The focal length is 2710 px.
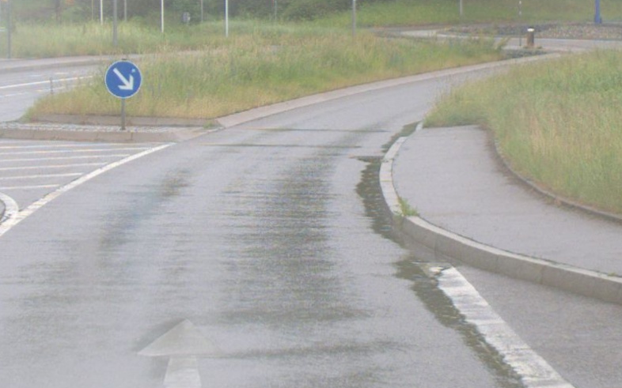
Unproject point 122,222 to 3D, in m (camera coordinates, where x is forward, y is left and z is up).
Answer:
(43.12, 3.00, -0.46)

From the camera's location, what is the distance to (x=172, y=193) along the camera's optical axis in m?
43.1

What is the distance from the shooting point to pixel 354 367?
541 inches

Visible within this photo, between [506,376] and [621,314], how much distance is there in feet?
10.5

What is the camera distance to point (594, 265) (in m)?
18.1

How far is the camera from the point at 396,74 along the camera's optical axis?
76893mm

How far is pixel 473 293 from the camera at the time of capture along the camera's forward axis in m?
17.9

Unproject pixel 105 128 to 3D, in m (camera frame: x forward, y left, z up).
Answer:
(42.45, 3.21, 1.02)

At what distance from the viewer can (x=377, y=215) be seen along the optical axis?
84.3 ft

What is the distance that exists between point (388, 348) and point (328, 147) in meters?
29.0

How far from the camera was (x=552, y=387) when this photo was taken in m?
12.9

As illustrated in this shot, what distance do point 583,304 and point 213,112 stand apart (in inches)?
1323

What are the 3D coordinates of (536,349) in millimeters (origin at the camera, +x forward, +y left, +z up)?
(14752, -1216, -833)

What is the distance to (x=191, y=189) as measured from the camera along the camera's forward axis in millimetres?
43088

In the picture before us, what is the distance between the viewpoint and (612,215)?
2276cm
